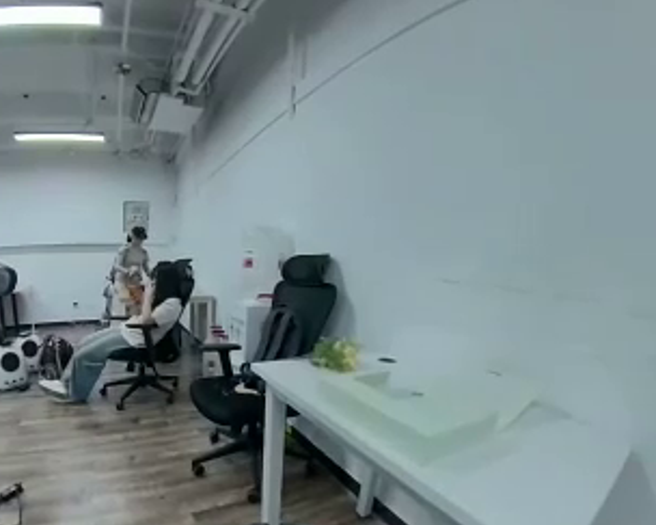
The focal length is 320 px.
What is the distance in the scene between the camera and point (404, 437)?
49.9cm

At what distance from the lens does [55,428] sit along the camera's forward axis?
152.0 cm

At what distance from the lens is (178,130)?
4.258 m

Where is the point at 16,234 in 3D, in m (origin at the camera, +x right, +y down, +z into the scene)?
(-5.006, -0.854, 4.124)

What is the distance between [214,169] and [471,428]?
3857 mm

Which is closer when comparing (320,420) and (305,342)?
(320,420)

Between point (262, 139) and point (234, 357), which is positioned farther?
point (262, 139)

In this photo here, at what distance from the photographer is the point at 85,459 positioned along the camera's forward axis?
1269 mm

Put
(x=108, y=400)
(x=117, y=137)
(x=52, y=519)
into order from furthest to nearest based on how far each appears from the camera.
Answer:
(x=117, y=137) > (x=108, y=400) > (x=52, y=519)

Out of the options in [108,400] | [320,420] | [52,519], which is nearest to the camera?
[320,420]

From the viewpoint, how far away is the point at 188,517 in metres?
1.003

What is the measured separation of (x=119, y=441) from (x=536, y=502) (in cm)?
210.4

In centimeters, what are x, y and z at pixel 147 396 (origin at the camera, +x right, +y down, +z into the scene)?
(-149.0, 103.7, 225.8)

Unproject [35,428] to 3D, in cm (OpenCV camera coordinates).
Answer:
(-196.8, 98.0, 145.8)

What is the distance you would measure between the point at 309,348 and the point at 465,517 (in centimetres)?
125.8

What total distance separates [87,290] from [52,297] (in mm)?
612

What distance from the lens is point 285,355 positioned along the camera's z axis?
156.5 cm

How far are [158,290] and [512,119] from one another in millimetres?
2366

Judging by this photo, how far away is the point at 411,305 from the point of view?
127.7cm

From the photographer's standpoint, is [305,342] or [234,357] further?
[234,357]

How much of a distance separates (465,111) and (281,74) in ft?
5.705

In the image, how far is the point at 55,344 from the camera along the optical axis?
2.341m

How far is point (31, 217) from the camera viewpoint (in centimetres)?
429.2
